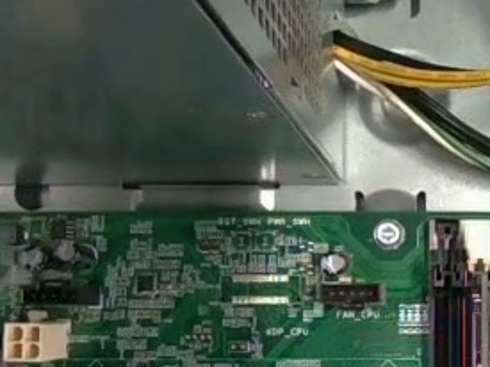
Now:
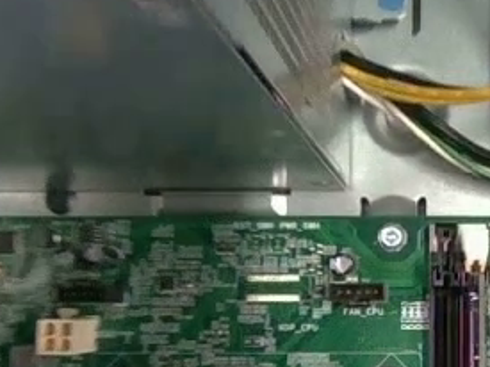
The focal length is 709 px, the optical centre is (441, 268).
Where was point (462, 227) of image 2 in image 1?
[464, 223]
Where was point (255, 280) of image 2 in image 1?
[241, 280]
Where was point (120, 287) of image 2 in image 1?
[94, 288]
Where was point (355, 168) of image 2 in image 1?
[349, 160]
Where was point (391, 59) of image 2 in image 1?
[388, 42]
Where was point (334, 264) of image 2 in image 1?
[325, 263]
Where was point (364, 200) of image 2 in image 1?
[359, 194]
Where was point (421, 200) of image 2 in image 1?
[420, 194]
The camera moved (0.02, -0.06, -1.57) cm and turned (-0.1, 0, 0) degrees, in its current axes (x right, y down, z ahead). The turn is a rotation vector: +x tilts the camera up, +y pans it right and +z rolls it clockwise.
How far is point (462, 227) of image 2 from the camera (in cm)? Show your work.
Same point in image 1: (464, 223)
Lens distortion: small
With the camera's turn undone = (464, 223) rotated by (0.1, 0, 0) degrees = (464, 222)
Shift in y = 222 − 227 = -5 px, too small to triangulate
Depth ≈ 20.6 cm
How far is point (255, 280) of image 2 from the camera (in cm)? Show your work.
Same point in image 1: (241, 280)
Lens distortion: small
With the camera's turn undone = (241, 280) rotated by (0.1, 0, 0) degrees = (241, 279)
Shift in x = 241 − 255 = -14 px
Pixels from centre = 241 − 441 = -200 px
Depth = (focal length × move right − pixels from centre × move ahead) ÷ shift = (709 × 0.02 − (-200) × (-1.57)) ÷ (-14) = (14.18 − 314) ÷ (-14) = -299.82 ÷ (-14) = 21.4 cm
